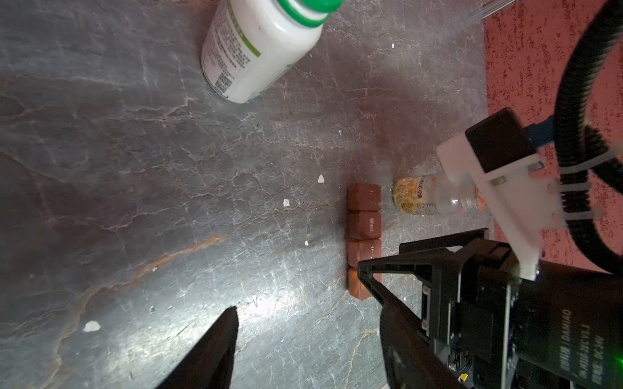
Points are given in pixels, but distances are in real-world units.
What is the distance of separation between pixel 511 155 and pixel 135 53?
23.8 centimetres

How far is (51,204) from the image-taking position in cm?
11.7

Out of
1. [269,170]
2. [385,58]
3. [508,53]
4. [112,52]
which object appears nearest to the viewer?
[112,52]

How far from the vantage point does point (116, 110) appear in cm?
13.5

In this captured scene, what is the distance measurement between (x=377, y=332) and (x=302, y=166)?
0.710 ft

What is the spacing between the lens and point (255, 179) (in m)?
0.187

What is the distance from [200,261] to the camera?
159 mm

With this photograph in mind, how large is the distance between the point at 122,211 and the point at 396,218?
300 millimetres

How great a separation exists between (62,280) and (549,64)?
3.017 ft

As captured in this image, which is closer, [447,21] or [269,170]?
[269,170]

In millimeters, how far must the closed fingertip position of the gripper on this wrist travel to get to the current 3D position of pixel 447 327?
85

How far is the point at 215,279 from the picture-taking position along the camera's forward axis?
6.48 inches

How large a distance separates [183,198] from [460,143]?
191mm

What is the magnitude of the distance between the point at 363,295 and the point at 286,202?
0.126 m

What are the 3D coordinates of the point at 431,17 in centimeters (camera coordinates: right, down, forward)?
(22.9, -30.8, 41.1)

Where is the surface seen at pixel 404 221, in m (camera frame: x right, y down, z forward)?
(0.140, 0.039, 0.324)

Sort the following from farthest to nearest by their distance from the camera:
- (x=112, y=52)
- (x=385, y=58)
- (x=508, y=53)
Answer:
(x=508, y=53)
(x=385, y=58)
(x=112, y=52)

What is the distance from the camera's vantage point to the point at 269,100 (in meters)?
0.199

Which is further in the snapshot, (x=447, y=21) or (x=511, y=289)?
(x=447, y=21)

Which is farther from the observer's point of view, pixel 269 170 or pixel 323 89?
pixel 323 89

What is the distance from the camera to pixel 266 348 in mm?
186

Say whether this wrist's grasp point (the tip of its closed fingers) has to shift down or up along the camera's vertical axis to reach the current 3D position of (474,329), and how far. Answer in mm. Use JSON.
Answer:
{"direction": "down", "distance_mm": 18}

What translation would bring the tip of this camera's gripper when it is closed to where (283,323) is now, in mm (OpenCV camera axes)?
(-22, 58, 103)

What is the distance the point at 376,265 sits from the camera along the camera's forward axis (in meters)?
0.177

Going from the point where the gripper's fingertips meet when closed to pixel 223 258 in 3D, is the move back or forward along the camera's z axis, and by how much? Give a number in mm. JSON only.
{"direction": "forward", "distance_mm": 74}

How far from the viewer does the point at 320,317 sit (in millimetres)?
222

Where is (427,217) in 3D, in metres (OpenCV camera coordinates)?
(0.198, 0.038, 0.367)
